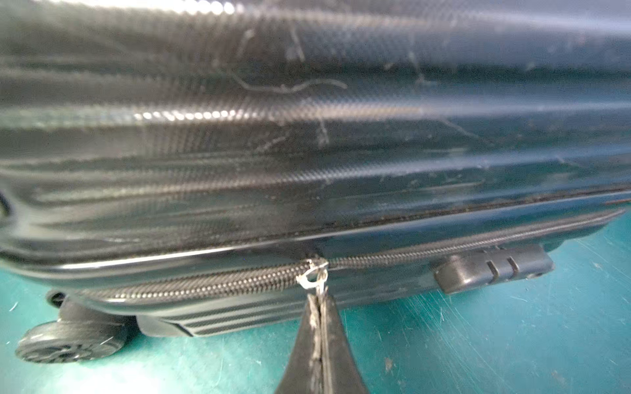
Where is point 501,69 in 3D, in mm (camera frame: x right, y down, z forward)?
(46, -28, 53)

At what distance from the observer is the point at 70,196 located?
5.6 centimetres

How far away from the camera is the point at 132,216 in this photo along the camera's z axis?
0.206 feet

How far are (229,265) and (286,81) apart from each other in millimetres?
78

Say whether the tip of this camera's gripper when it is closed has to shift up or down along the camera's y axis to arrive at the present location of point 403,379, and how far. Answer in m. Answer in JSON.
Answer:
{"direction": "down", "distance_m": 0.084}

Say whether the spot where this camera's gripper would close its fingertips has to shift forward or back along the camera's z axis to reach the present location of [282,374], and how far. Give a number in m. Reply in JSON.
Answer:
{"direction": "forward", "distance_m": 0.073}

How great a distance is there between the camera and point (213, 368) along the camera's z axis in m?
0.17

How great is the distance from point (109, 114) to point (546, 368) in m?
0.31

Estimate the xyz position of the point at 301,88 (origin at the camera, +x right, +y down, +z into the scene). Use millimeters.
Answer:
(-2, -22, 51)

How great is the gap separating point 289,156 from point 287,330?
176mm

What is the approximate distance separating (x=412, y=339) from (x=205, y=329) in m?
0.17

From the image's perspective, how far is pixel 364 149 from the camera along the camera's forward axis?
0.198 ft

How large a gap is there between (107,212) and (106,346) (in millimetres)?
175

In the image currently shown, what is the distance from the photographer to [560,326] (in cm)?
20.3

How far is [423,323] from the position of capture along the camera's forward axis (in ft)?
0.65

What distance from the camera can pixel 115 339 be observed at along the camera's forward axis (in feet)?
0.55

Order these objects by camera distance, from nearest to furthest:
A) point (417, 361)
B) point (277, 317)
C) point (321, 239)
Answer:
point (321, 239), point (277, 317), point (417, 361)

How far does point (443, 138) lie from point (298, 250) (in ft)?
0.22

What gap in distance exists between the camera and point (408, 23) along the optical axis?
4.8cm

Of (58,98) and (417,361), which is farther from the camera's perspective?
(417,361)

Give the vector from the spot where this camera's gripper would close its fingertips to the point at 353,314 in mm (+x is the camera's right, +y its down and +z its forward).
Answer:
(37, 51, 104)

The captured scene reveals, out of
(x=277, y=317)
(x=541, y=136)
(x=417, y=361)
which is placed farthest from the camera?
(x=417, y=361)

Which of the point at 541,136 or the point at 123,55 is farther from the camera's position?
the point at 541,136

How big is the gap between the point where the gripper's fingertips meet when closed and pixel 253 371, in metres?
0.12

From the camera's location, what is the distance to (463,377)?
174mm

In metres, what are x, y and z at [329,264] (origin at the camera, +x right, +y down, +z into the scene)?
(0.008, 0.033, 0.108)
